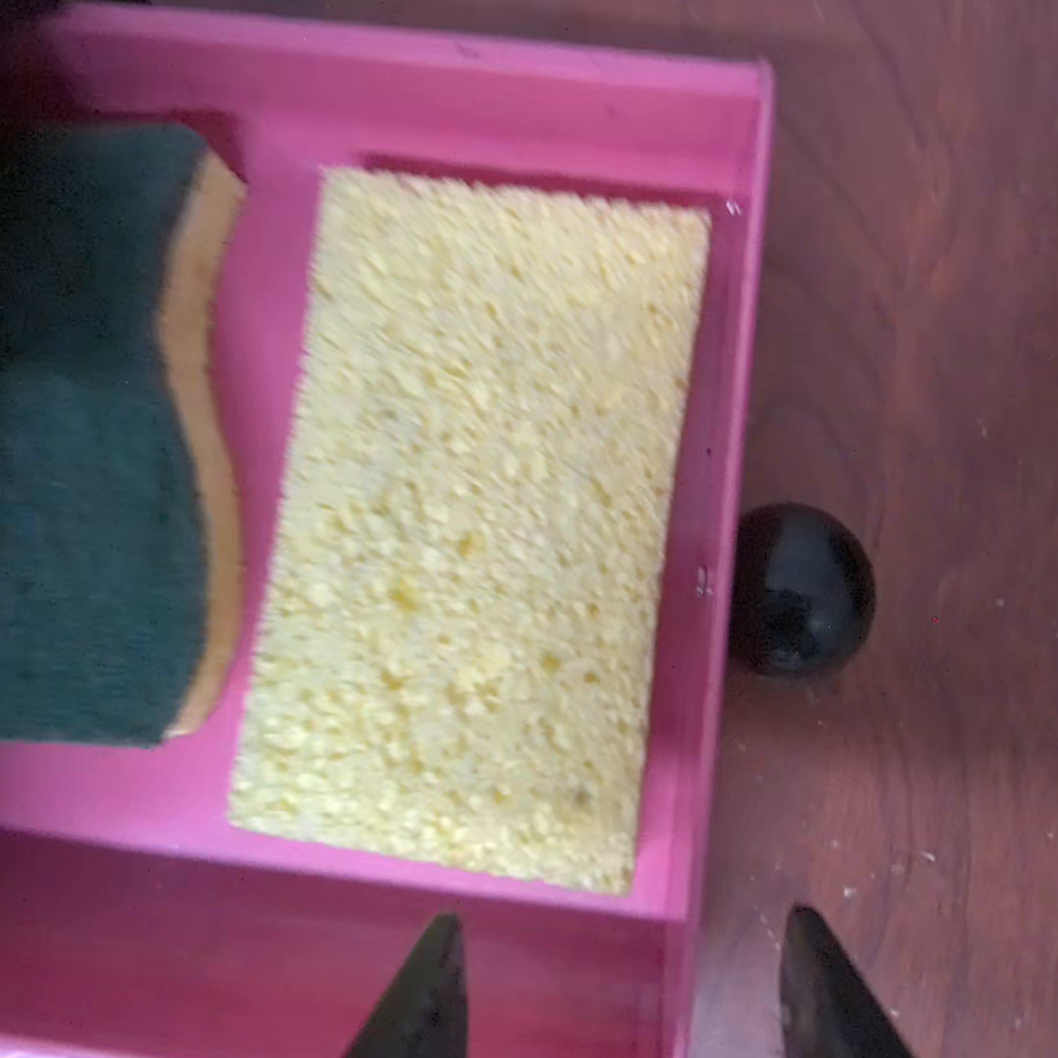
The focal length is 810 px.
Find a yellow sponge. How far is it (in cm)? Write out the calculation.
Position in the image: (441, 736)
Opposite edges: (281, 505), (664, 552)
Apparent size = sqrt((664 - 281)^2 + (552 - 505)^2) = 386 px
Real size: about 7.5 cm
Depth = focal length * real size / apparent size = 810 * 7.5 / 386 = 15.7 cm
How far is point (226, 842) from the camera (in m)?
0.17
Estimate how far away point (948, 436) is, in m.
0.17
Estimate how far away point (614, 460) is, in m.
0.16
